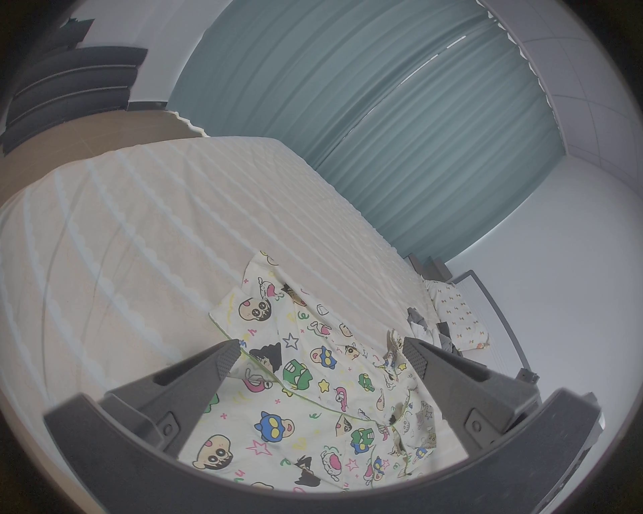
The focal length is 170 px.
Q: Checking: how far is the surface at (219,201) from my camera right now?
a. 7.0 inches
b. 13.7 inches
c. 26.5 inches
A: b. 13.7 inches
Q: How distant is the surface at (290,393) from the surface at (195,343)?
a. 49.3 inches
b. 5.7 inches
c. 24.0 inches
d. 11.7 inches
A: b. 5.7 inches
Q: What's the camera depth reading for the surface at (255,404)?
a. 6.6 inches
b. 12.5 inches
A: a. 6.6 inches
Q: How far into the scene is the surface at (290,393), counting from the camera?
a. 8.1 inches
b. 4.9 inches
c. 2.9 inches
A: a. 8.1 inches
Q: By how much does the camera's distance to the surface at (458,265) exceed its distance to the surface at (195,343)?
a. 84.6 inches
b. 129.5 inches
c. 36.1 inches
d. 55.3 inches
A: d. 55.3 inches
